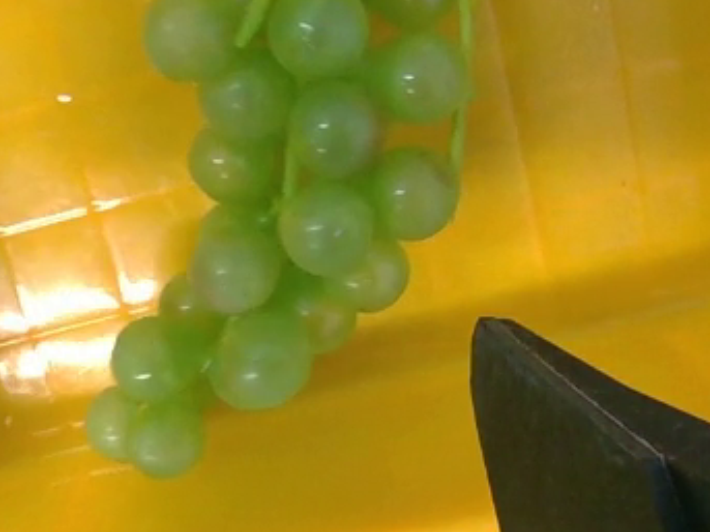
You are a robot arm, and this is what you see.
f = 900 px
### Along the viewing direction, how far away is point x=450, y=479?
Roughly 190mm.

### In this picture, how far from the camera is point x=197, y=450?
Roughly 196mm.

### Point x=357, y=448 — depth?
Roughly 205mm.

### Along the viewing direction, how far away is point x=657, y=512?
Roughly 86mm.

